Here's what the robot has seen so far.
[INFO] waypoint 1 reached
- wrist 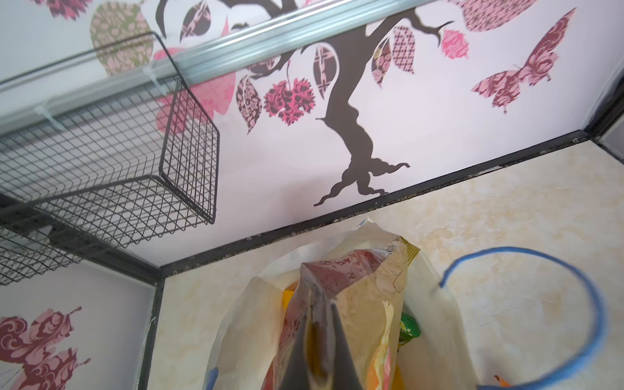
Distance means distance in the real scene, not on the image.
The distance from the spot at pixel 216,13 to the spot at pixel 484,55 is 43.9 cm.
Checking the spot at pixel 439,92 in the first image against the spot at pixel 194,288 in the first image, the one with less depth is the spot at pixel 439,92 in the first image.
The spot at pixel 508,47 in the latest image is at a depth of 40.1 cm.
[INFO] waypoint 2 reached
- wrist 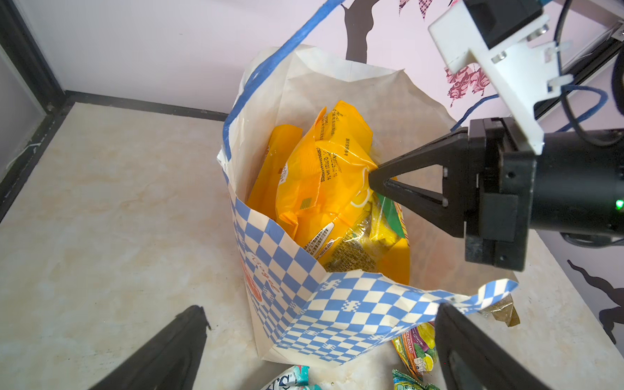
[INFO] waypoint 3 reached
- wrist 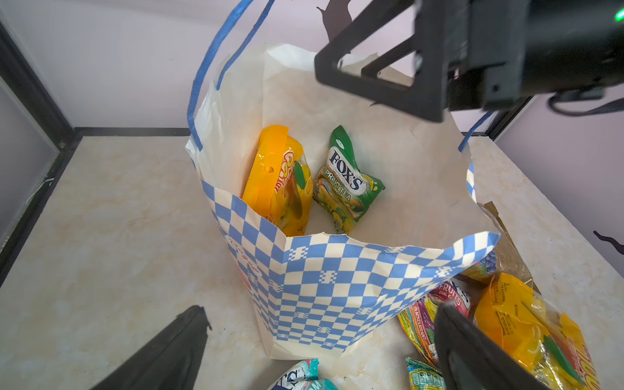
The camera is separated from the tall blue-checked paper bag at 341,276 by 16.3 cm.
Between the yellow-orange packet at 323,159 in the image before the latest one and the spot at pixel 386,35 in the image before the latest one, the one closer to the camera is the yellow-orange packet at 323,159 in the image before the latest one.
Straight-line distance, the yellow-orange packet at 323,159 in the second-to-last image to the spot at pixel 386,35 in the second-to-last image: 44.5 cm.
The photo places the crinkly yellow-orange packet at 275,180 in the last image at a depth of 33.3 cm.
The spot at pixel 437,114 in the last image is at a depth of 10.4 cm.
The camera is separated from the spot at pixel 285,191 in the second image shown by 20.2 cm.
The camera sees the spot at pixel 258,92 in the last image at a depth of 31.1 cm.
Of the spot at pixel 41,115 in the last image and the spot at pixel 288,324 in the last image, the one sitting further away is the spot at pixel 41,115 in the last image.
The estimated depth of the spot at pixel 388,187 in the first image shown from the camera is 60.5 cm.
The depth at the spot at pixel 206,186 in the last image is 14.2 cm.
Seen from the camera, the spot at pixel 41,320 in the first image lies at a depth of 42.1 cm.
